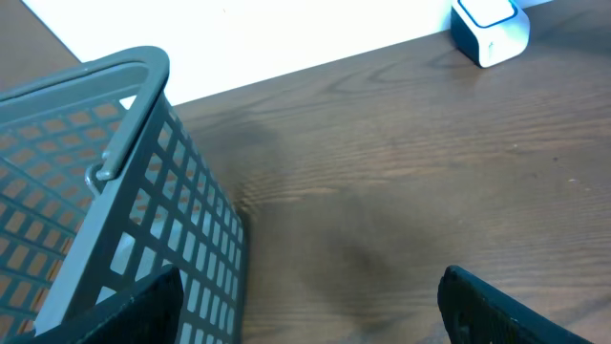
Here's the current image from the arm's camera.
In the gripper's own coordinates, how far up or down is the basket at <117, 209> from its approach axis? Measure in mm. 29 down
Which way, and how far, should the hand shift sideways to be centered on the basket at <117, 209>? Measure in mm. 113 left
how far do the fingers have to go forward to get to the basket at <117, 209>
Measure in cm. 8.5
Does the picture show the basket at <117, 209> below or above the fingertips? above
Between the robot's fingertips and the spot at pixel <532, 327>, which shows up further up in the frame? the robot's fingertips
